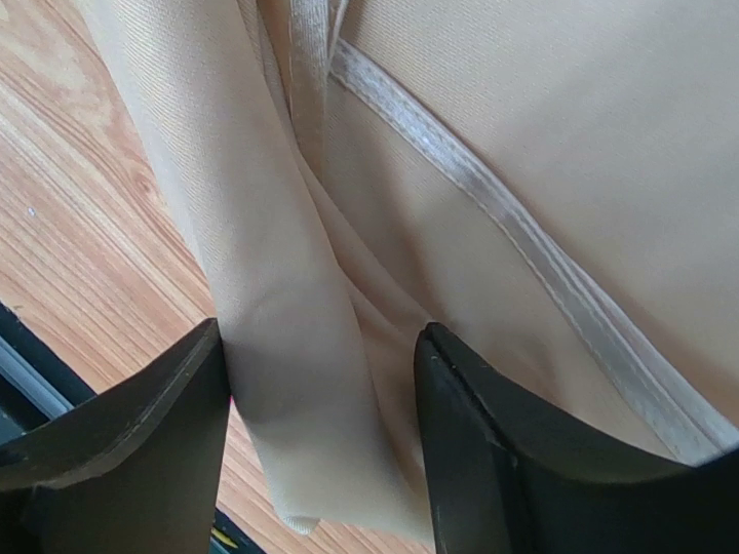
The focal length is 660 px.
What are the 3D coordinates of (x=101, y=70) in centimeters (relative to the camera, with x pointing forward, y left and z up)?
(15.7, 6.6, 5.1)

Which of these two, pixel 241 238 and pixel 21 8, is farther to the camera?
pixel 21 8

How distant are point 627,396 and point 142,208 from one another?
5.05 inches

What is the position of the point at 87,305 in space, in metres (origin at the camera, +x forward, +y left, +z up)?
(0.193, 0.084, -0.008)

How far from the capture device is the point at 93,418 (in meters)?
0.09

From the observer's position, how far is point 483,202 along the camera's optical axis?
0.14 m

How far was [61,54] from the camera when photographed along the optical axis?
15.8 cm

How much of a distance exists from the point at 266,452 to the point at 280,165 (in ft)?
0.20

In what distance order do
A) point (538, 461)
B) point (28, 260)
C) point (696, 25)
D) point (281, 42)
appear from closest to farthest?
point (538, 461), point (696, 25), point (281, 42), point (28, 260)

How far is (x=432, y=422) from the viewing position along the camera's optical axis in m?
0.12

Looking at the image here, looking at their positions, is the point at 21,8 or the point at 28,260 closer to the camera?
the point at 21,8

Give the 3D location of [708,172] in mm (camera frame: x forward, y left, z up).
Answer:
(130, -65, 20)

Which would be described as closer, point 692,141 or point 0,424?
point 692,141

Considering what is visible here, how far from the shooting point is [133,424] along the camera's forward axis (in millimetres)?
85

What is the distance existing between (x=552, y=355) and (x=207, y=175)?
88 millimetres

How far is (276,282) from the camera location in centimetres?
13.0

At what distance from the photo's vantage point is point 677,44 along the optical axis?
0.401ft

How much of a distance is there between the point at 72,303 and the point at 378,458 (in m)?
0.11

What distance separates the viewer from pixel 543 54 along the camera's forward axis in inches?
5.08

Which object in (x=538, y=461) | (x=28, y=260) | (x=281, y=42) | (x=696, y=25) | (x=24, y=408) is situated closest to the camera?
(x=538, y=461)

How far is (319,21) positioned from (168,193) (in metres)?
0.05

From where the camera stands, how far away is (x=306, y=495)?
0.486 feet

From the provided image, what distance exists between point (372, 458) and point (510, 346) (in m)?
0.04
